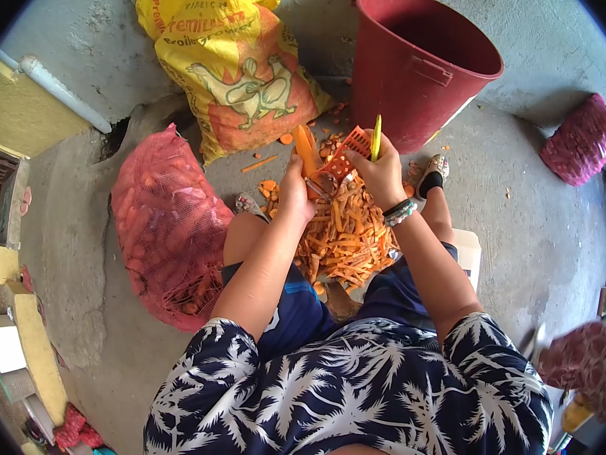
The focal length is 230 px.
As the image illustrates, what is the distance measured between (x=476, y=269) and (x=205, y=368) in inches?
36.40

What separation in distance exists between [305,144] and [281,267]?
0.684ft

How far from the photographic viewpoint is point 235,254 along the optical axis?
36.7 centimetres

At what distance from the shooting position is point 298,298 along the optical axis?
0.384 meters

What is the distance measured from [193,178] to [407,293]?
2.223 feet

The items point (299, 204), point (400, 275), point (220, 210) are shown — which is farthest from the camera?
point (220, 210)

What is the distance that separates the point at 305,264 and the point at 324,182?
1.630 feet

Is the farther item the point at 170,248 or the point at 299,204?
the point at 170,248

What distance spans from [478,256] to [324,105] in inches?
33.52

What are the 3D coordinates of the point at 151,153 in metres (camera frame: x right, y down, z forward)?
(-0.493, -0.241, 0.615)

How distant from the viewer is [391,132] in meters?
0.707

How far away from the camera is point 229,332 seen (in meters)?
0.268

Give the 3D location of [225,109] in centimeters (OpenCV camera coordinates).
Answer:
(-24.7, -37.8, 64.7)

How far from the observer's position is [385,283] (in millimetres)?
475

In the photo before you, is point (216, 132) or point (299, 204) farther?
point (216, 132)

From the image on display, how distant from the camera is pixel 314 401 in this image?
0.167 metres

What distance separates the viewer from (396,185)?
0.995ft

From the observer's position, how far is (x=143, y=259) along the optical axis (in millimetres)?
585

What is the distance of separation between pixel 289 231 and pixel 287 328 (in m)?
0.158

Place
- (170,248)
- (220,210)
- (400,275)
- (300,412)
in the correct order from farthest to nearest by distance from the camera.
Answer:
(220,210) → (170,248) → (400,275) → (300,412)

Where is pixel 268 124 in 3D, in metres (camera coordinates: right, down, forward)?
(-0.116, -0.345, 0.725)

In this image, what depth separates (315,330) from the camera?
373mm
